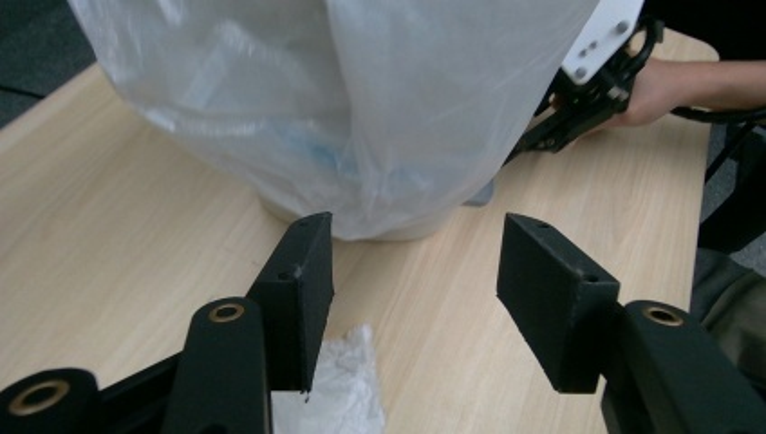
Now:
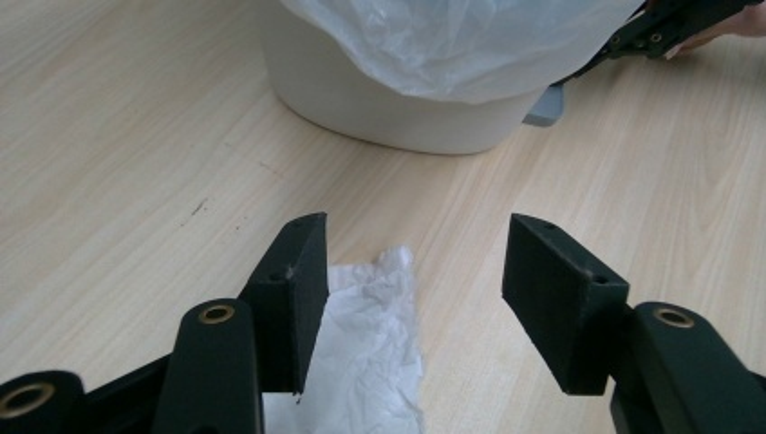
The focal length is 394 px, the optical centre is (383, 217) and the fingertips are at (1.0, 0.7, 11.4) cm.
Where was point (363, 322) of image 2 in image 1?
[337, 387]
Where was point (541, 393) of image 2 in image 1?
[477, 431]
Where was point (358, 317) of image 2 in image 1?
[333, 383]
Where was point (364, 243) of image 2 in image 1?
[336, 321]
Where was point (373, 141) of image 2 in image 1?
[339, 236]
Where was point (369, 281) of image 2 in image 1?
[340, 354]
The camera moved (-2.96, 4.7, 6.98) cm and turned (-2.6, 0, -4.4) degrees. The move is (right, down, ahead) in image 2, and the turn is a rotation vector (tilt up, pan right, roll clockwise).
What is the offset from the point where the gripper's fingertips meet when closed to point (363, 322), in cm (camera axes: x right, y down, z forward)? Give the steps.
Same point in image 1: (337, 387)
Lens distortion: small
With the camera's turn undone = (337, 387) rotated by (2.6, 0, 4.4) degrees = (326, 362)
Parallax in y = 362 − 322 = 40 px
Pixels from centre = 362 − 217 = 145 px
Depth = (focal length × move down − pixels from centre × move ahead) / parallax = (394 × 4.7 − 145 × 6.98) / 40 = (1851.8 − 1012.1) / 40 = 839.7 / 40 = 21.0 cm
Right of the camera = (x − centre x) × depth / focal length = (363 − 383) × 21.0 / 394 = -1.1 cm
Down from the camera = (y − centre y) × depth / focal length = (322 − 217) × 21.0 / 394 = 5.6 cm
Offset = (right, down, depth) − fingertips = (-1.1, 5.6, 21.0) − (1.0, 0.7, 11.4) = (-2.1, 4.9, 9.6) cm
Would closing now pinch that exact spot? no
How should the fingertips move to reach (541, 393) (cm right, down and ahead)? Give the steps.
Same point in image 1: (477, 431)
Lens distortion: small
With the camera's turn undone = (477, 431) rotated by (2.6, 0, 4.4) degrees = (459, 415)
Parallax in x = 459 − 541 = -82 px
Pixels from centre = 459 − 383 = 76 px
Depth = (focal length × move right − pixels from centre × move ahead) / parallax = (394 × (-2.96) − 76 × 6.98) / (-82) = (-1166.24 − 530.48) / (-82) = -1696.72 / (-82) = 20.7 cm
Right of the camera = (x − centre x) × depth / focal length = (541 − 383) × 20.7 / 394 = 8.3 cm
Down from the camera = (y − centre y) × depth / focal length = (393 − 217) × 20.7 / 394 = 9.2 cm
Offset = (right, down, depth) − fingertips = (8.3, 9.2, 20.7) − (1.0, 0.7, 11.4) = (7.3, 8.5, 9.3) cm
Would closing now pinch that exact spot? no
